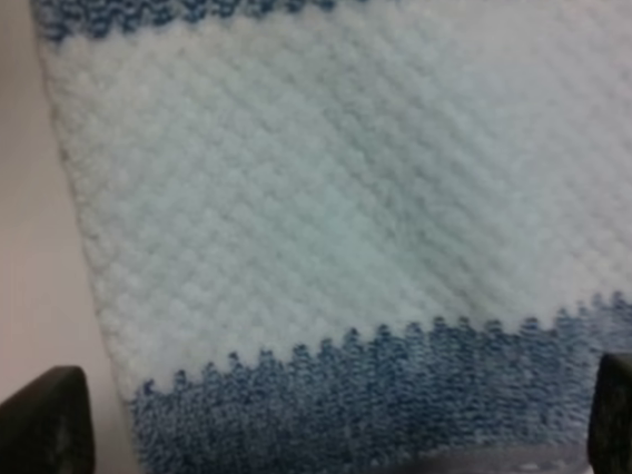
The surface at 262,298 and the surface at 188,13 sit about 7 cm from each other.
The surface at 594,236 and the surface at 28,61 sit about 15 cm from each other.
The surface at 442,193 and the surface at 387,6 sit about 5 cm from each other.
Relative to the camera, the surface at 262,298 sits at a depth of 18 cm.
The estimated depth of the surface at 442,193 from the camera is 17 cm.
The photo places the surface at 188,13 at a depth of 16 cm.
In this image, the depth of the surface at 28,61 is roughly 17 cm.
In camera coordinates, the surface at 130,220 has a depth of 17 cm.
